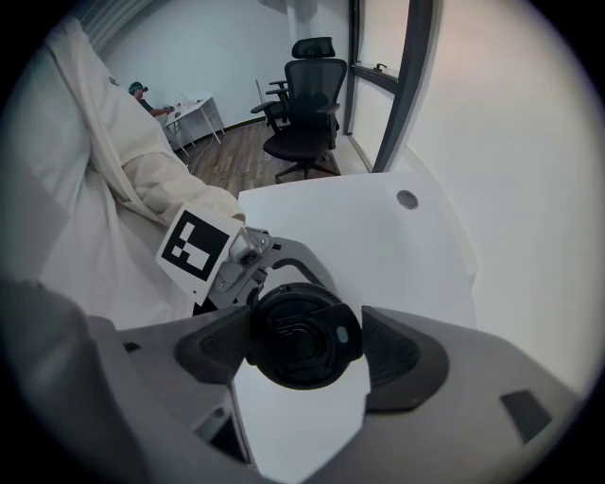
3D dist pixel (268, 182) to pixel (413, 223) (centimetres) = 151.1
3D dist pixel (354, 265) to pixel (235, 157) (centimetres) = 230.8
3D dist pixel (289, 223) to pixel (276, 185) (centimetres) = 14.0
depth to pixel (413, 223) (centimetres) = 31.8
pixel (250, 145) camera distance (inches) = 76.0
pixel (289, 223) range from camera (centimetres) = 35.6
